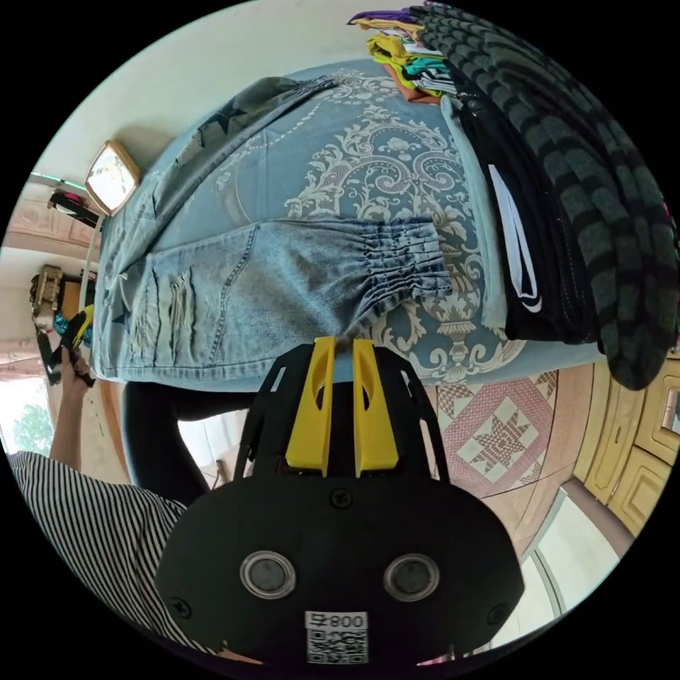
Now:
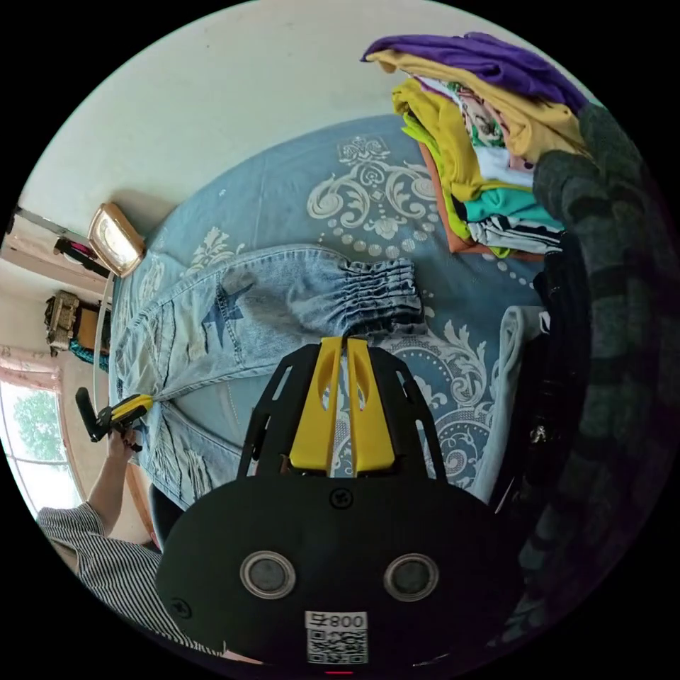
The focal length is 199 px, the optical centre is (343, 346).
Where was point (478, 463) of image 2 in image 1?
[466, 184]
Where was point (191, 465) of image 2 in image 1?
[175, 295]
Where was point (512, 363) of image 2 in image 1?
[451, 114]
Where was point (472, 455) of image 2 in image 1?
[456, 177]
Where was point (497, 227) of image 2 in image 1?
[428, 80]
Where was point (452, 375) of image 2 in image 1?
[420, 138]
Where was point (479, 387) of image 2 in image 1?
[443, 145]
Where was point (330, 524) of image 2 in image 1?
on the gripper
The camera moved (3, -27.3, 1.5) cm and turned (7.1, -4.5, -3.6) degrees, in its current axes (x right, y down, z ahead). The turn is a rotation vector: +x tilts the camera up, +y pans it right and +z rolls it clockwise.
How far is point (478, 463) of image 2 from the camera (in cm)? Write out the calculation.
Same point in image 1: (466, 184)
Lens distortion: too large to triangulate
Depth by eye: about 15.2 cm
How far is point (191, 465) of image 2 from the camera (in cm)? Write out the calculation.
Same point in image 1: (175, 295)
Lens distortion: too large to triangulate
Depth by eye: about 25.5 cm
